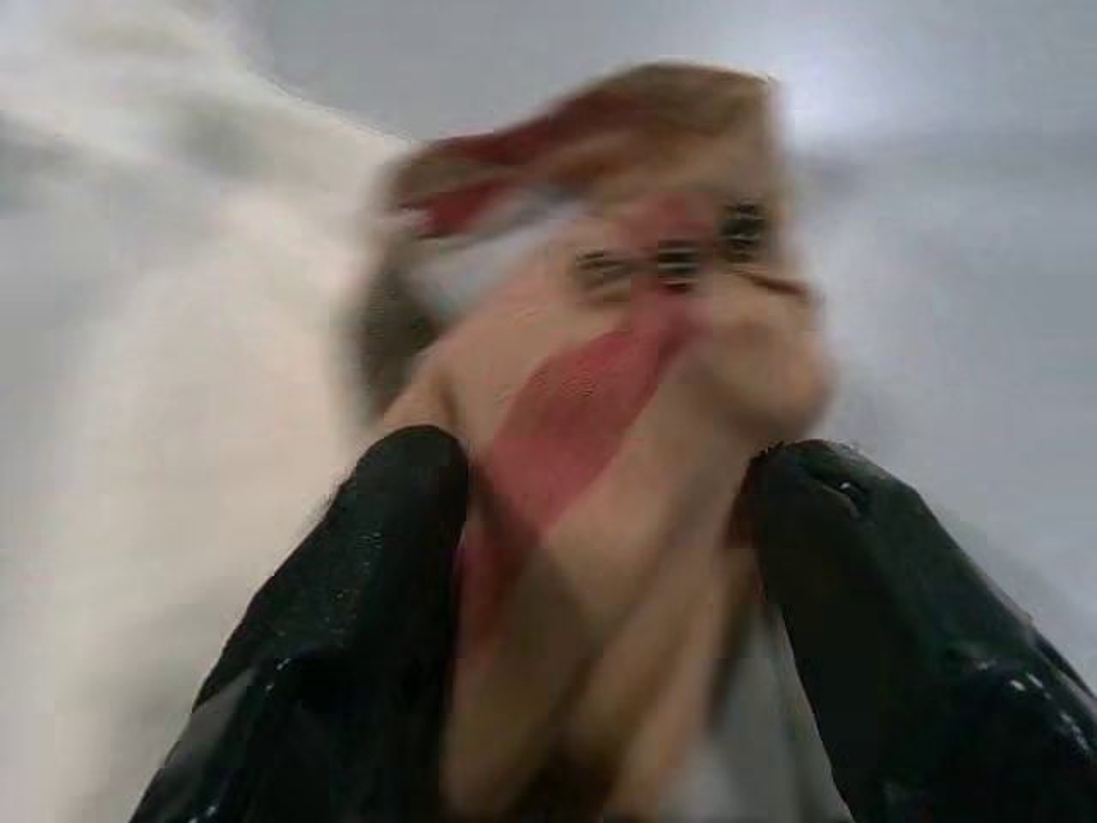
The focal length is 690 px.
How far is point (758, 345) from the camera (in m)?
0.098
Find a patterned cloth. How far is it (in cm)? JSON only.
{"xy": [645, 350], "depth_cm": 9.5}
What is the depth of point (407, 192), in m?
0.130
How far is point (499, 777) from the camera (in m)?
0.083
